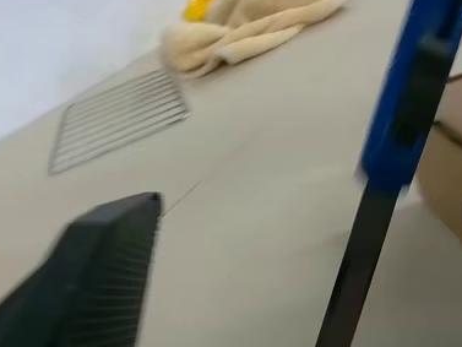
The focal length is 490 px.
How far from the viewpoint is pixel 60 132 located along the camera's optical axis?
2.100ft

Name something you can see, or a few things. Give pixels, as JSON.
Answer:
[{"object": "cutter", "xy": [418, 95]}]

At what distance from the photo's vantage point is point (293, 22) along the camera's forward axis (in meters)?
0.635

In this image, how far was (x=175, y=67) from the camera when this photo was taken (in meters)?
0.652

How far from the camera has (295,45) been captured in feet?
2.091

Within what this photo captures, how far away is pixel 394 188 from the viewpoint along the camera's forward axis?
11.5cm

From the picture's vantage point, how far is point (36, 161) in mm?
590

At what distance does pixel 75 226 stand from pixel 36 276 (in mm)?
13

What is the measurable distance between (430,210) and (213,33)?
43.2 cm

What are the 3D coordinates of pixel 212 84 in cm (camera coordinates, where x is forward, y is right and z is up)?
(63.7, -2.3, 11.5)

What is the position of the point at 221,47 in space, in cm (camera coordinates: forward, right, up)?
(60.5, -1.1, 15.5)

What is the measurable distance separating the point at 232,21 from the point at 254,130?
0.268 metres

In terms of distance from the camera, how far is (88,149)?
0.552 m

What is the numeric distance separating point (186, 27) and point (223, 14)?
87 millimetres

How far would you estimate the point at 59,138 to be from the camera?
0.625 metres
